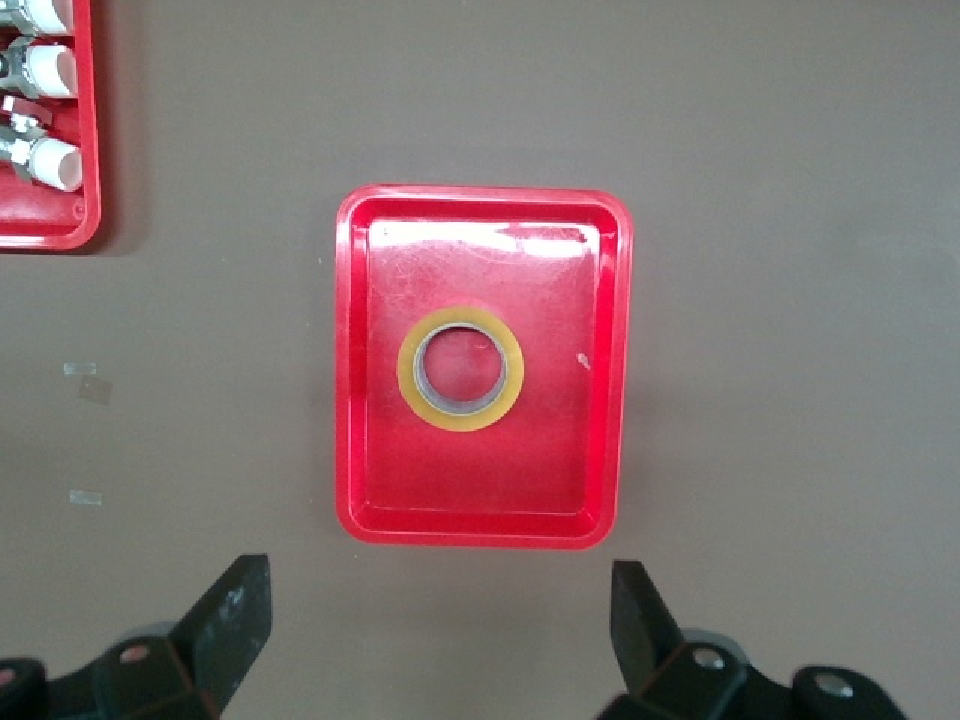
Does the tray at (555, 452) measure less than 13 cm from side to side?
no
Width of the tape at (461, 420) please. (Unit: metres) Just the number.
0.110
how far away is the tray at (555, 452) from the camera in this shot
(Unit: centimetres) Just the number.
57.4
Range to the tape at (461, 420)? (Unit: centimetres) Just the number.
51.9
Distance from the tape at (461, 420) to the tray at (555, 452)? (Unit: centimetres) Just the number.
11.3
